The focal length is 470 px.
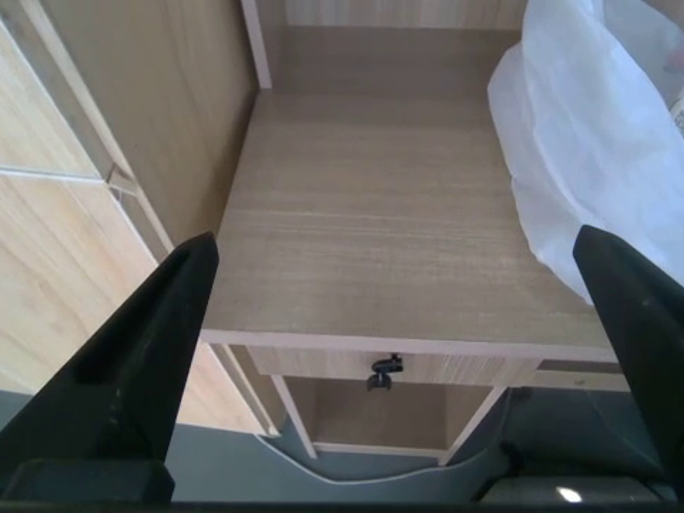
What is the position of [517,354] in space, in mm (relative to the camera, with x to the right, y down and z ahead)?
(149, 83, 395)

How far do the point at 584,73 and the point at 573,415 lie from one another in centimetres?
88.7

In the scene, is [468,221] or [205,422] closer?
[468,221]

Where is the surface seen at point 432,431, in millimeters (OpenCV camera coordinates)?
(179, 346, 920)

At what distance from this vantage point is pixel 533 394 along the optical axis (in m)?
1.08

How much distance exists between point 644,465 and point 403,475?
512 mm

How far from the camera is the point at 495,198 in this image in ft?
1.56

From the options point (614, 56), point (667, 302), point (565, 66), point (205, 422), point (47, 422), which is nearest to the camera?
point (47, 422)

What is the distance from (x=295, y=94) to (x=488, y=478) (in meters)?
0.86

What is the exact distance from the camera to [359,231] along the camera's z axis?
45.5cm

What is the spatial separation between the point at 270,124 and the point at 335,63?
14.2cm

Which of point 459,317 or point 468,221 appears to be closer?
point 459,317

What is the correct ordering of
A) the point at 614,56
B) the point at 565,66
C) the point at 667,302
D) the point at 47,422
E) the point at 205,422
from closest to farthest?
the point at 47,422
the point at 667,302
the point at 614,56
the point at 565,66
the point at 205,422

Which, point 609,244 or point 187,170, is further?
point 187,170

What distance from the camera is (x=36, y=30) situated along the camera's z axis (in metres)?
0.27

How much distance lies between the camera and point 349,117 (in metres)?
0.55

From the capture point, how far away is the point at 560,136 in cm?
39.9

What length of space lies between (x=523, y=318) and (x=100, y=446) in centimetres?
37.8

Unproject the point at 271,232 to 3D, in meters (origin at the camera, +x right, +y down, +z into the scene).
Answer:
(-0.067, -0.021, 0.456)

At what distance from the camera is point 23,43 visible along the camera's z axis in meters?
0.27

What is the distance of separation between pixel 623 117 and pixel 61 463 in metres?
0.42

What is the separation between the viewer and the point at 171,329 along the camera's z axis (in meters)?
0.10

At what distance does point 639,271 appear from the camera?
4.08 inches
